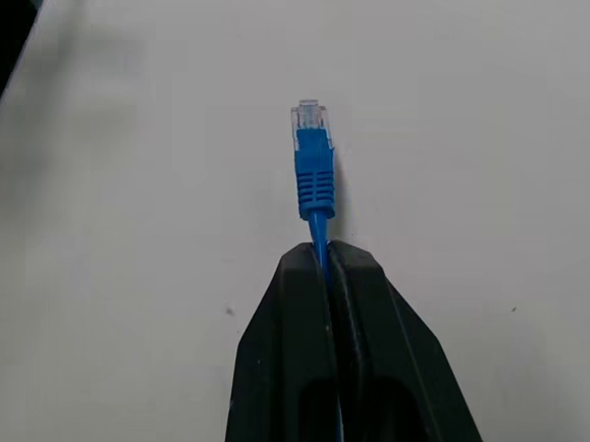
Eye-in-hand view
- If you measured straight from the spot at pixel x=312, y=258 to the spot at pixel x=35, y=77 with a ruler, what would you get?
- ~17.5 cm
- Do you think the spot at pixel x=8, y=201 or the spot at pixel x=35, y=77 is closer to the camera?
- Closer: the spot at pixel x=8, y=201
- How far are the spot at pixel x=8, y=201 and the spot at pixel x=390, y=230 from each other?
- The distance is about 13.7 cm.
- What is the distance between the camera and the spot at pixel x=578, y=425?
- Roughly 9.6 cm.
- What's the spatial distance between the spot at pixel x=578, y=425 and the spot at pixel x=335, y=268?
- Looks like 7.2 cm.
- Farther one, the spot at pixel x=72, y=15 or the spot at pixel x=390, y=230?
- That would be the spot at pixel x=72, y=15.
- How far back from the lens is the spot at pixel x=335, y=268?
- Maybe 8.1 cm.
